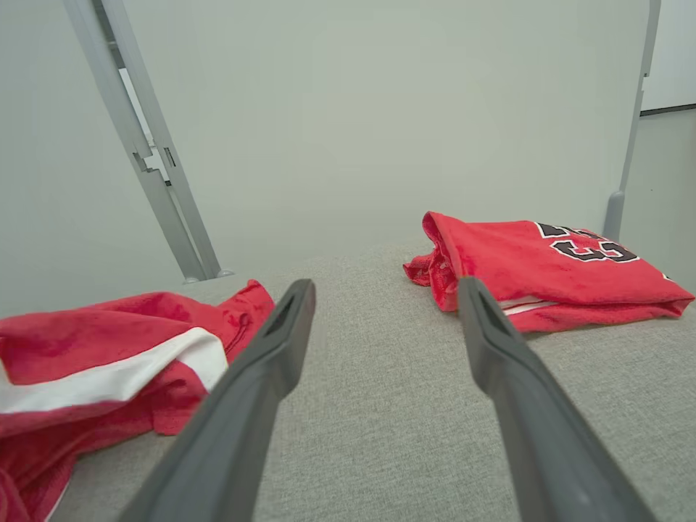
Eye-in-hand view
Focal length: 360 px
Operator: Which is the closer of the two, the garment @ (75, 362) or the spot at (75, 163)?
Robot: the garment @ (75, 362)
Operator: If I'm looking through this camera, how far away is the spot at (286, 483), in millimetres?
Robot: roughly 210 millimetres
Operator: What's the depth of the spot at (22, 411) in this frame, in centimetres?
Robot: roughly 20.2 centimetres
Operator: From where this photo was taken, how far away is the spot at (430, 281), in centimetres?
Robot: roughly 36.3 centimetres
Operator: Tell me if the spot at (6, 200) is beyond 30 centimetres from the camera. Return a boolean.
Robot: true
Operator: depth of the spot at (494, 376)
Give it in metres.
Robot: roughly 0.079 metres
